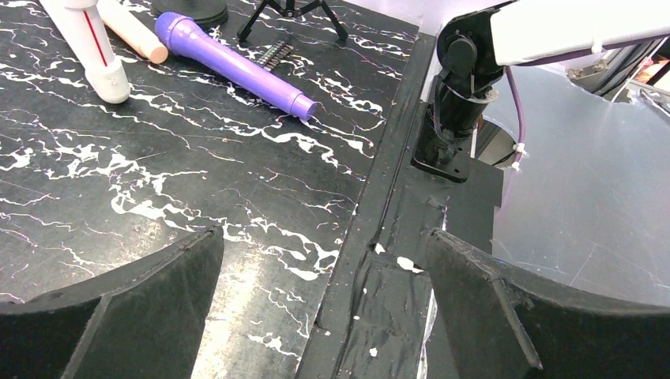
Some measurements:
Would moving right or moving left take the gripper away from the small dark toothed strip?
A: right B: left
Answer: A
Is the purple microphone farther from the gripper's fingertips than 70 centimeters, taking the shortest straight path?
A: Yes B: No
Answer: B
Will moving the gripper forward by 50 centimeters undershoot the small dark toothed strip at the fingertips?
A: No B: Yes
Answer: A
